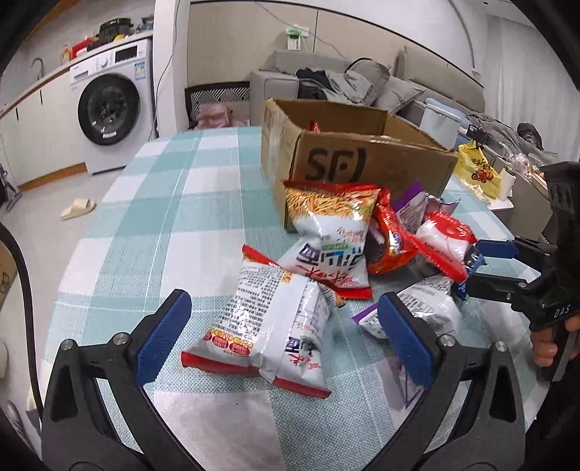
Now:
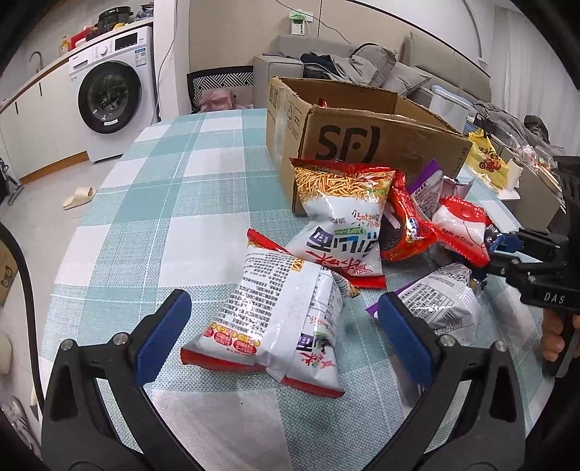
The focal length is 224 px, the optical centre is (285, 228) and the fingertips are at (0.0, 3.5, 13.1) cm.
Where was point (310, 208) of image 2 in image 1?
[300, 226]
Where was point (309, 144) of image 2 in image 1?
[298, 166]
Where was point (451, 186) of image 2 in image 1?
[437, 205]
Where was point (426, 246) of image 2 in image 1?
[408, 259]
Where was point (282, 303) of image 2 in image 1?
[272, 310]
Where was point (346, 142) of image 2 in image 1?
[334, 164]
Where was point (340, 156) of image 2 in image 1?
[328, 176]
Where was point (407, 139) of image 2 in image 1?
[393, 158]
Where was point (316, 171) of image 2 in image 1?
[305, 192]
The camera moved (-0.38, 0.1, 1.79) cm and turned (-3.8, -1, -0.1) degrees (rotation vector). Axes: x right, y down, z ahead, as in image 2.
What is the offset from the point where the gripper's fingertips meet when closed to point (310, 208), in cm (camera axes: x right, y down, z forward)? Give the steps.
In image 1: (300, 226)
Lens distortion: small
Corrected for the turn = (300, 226) rotated by (3.8, 1, 0.1) degrees = (304, 211)
Disparity in x = 304 − 310 = -6 px, too small to triangulate
Estimated depth ≈ 18.9 cm
Right of the camera = (x − centre x) × depth / focal length = (310 − 285) × 18.9 / 224 = 2.1 cm
Down from the camera = (y − centre y) × depth / focal length = (208 − 228) × 18.9 / 224 = -1.7 cm
Offset = (right, down, depth) − fingertips = (2.1, -1.7, 18.9) − (0.0, 3.5, 13.1) = (2.1, -5.2, 5.8) cm
Is that point where the fingertips would close? no
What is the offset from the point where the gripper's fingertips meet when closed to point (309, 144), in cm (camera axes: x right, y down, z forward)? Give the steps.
In image 1: (298, 166)
Lens distortion: small
Corrected for the turn = (298, 166) rotated by (3.8, 1, 0.1) degrees = (302, 150)
Disparity in x = 302 − 309 = -7 px, too small to triangulate
Estimated depth ≈ 19.6 cm
Right of the camera ≈ 2.2 cm
Down from the camera ≈ -7.7 cm
Offset = (right, down, depth) − fingertips = (2.2, -7.7, 19.6) − (0.0, 3.5, 13.1) = (2.2, -11.2, 6.5) cm
Is that point where the fingertips would close? no
